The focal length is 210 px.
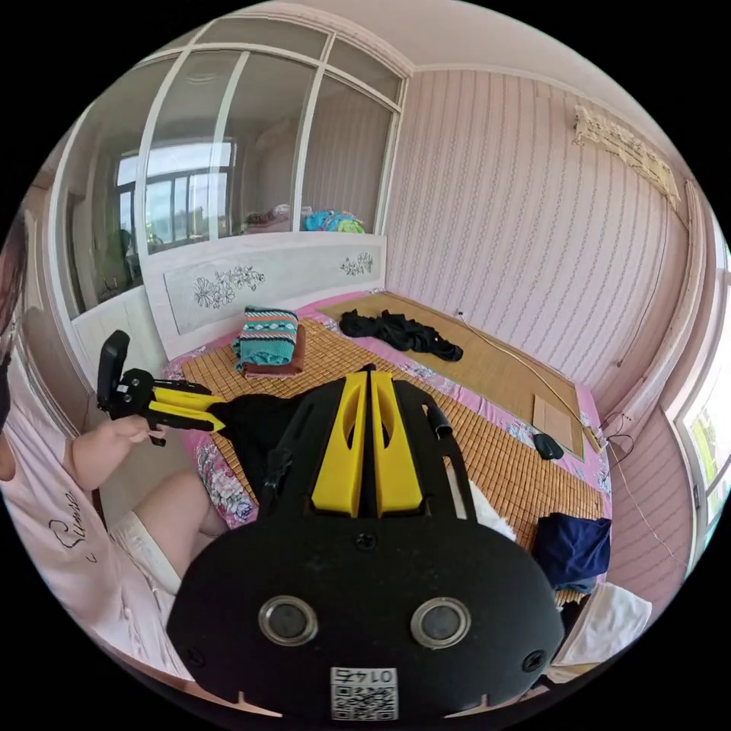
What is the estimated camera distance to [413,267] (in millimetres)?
1713

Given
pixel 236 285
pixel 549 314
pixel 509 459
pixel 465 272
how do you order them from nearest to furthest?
pixel 509 459
pixel 236 285
pixel 549 314
pixel 465 272

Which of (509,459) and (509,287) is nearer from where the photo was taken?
(509,459)

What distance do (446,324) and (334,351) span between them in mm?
948

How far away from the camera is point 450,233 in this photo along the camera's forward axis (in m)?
1.390

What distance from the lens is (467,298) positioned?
1.566 m

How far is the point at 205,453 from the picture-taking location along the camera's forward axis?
1.801 ft

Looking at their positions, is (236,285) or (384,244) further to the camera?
(384,244)

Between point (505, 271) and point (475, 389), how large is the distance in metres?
0.999

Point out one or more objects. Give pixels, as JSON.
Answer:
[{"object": "dark cloth", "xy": [250, 434]}]

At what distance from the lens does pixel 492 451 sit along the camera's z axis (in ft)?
2.332

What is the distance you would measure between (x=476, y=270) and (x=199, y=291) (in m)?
1.816

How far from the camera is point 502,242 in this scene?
119.6 cm

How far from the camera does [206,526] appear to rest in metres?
0.384

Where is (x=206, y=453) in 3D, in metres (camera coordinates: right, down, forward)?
(-0.524, 0.262, 0.551)

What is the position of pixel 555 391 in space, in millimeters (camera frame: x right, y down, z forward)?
(1242, 121, 1087)

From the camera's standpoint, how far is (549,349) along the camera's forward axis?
1.282 m

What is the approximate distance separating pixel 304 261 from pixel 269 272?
24.6cm
